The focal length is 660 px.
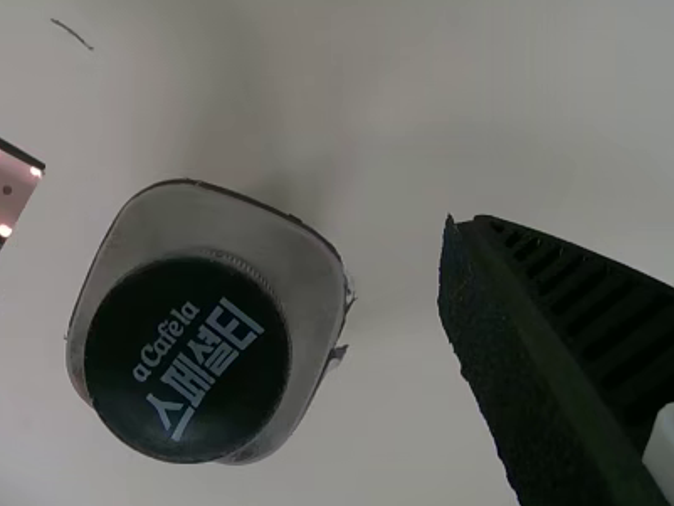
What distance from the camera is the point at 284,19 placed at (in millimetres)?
283

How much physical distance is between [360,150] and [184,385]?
0.607ft

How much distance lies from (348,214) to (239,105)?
67 mm

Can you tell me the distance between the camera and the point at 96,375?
12.2 centimetres

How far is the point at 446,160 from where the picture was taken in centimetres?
29.5

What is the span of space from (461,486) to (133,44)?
0.785 ft

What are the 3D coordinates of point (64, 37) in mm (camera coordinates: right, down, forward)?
(-119, -94, 271)

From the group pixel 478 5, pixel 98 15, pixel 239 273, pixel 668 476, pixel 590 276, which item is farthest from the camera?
pixel 478 5

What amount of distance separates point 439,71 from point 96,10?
0.154 metres

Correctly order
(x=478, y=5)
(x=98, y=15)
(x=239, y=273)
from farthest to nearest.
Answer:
(x=478, y=5) → (x=98, y=15) → (x=239, y=273)

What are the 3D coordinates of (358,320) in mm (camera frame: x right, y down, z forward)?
(9, 29, 293)

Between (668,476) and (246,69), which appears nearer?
(668,476)

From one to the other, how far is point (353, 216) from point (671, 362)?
213 mm

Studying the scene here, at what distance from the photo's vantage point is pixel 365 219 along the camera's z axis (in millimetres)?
291

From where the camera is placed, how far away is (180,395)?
0.123 m

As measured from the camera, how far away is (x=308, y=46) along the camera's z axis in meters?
0.285

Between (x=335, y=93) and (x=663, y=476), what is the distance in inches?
9.42

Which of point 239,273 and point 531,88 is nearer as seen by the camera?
point 239,273

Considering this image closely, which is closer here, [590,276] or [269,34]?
[590,276]

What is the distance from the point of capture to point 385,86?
11.41 inches

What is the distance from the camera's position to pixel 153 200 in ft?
0.595

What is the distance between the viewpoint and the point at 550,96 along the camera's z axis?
11.80 inches

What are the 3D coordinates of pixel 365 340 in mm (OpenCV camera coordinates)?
(12, 37, 293)
